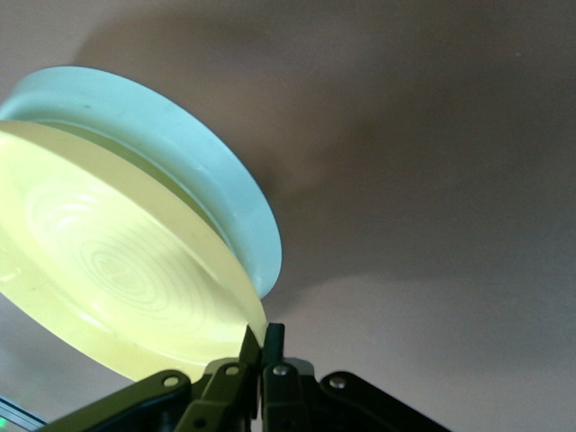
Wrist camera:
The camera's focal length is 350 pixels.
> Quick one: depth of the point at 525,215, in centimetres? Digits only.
13.4
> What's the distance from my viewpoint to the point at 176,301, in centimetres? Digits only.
17.6
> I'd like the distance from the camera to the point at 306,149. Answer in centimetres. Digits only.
14.6
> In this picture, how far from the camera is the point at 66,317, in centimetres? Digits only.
20.0
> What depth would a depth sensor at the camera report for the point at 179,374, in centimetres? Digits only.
11.4
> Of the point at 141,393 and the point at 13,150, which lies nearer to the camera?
point at 141,393
